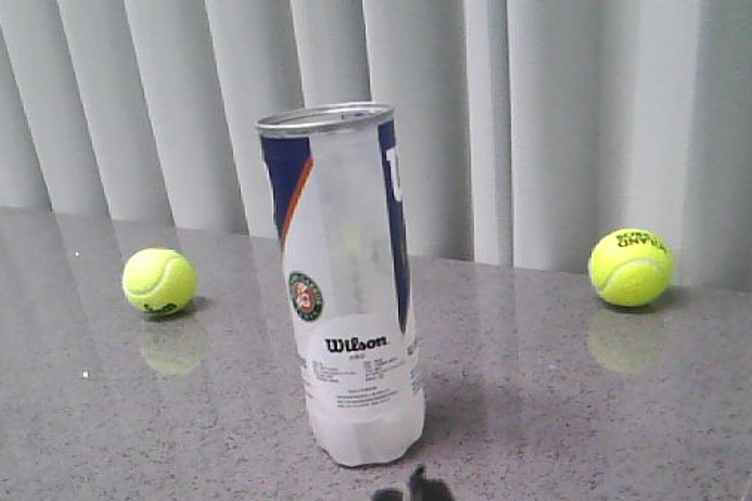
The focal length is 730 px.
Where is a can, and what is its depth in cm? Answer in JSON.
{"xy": [332, 159], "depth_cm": 36.3}
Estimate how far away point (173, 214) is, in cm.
104.4
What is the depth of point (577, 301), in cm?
67.0
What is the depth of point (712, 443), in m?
0.45
